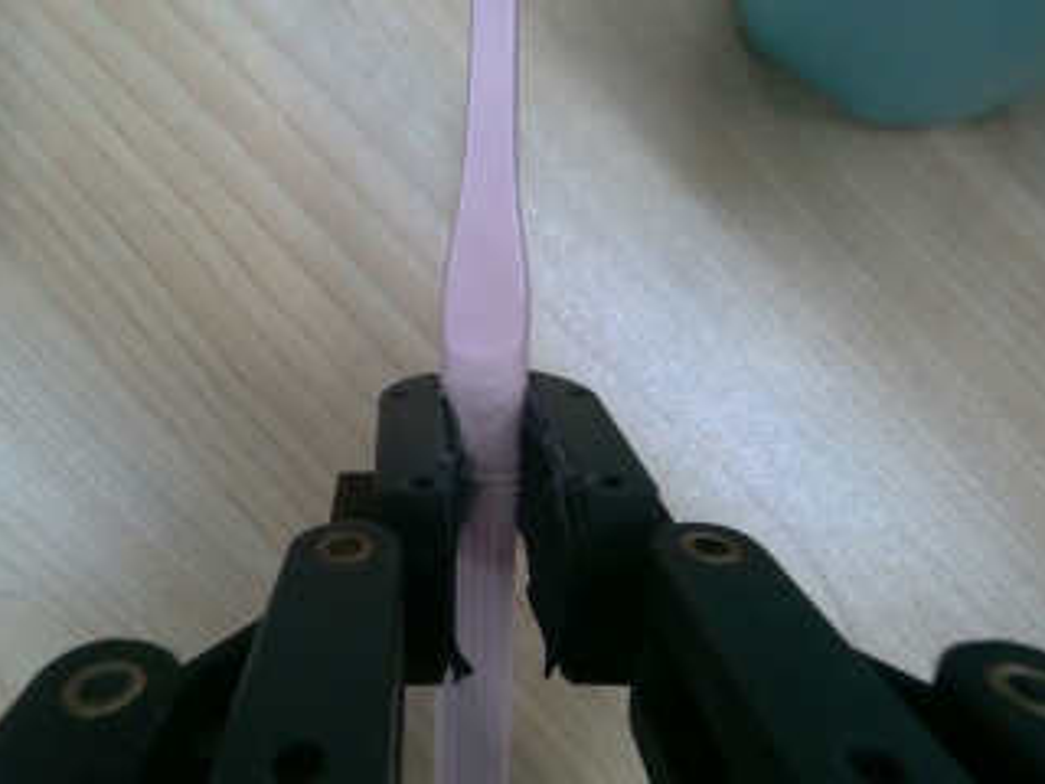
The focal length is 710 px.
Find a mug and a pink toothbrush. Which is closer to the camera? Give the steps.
Mug: pixel (922, 53), depth ≈ 11.2 cm
Pink toothbrush: pixel (481, 246), depth ≈ 8.7 cm
Compare the depths: 8.7 < 11.2
Closer: pink toothbrush
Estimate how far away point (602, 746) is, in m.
0.15
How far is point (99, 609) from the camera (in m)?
0.15
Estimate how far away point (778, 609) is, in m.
0.06
